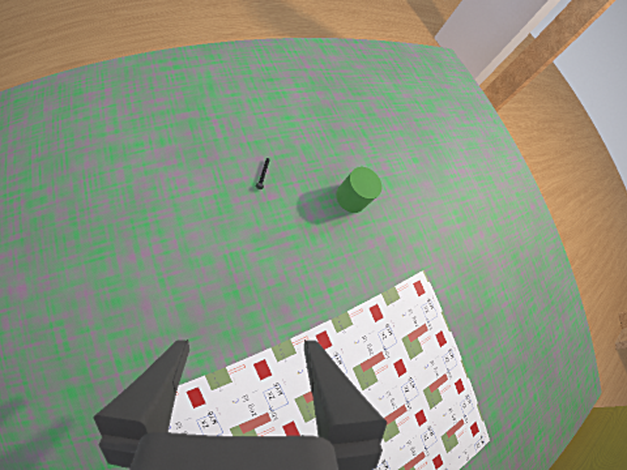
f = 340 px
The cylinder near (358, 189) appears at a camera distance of 11.5 inches.
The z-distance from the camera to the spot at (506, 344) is 13.3 inches.
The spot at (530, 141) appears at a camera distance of 80.6 inches.
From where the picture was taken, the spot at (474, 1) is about 65.3 inches away.
